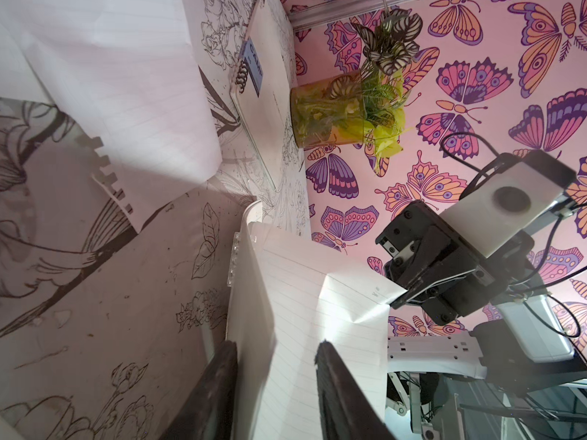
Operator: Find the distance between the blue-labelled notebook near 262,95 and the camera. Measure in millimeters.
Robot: 373 millimeters
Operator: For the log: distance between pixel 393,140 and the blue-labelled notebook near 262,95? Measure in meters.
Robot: 0.344 meters
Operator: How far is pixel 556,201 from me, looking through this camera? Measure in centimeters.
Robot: 17.8 centimeters
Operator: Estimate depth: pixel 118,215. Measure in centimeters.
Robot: 13.3 centimeters
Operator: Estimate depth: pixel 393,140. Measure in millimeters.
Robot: 578 millimeters
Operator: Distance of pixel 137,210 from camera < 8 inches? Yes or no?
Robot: yes
